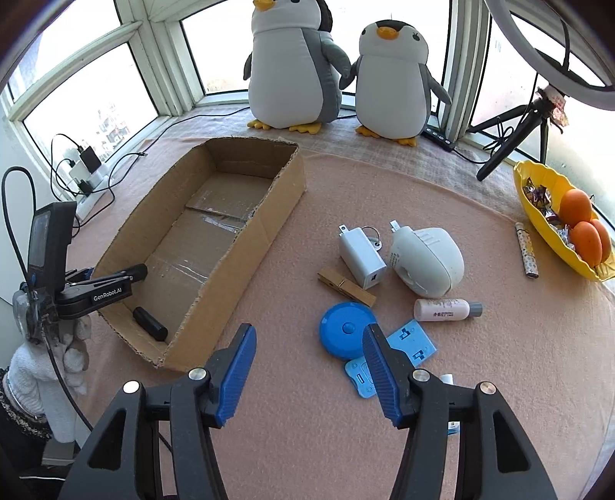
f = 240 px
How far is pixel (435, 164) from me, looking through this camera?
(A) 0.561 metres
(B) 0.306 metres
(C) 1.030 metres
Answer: B
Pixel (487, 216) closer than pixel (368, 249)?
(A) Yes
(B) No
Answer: B
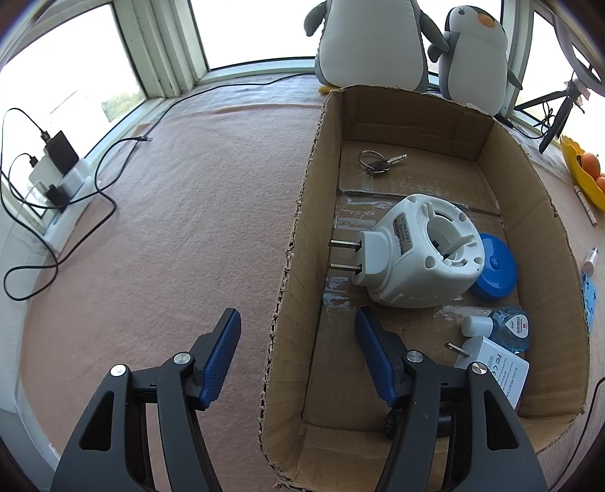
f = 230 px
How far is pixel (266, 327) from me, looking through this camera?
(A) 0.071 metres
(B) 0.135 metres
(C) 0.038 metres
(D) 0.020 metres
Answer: B
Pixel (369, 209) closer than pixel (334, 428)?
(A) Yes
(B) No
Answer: B
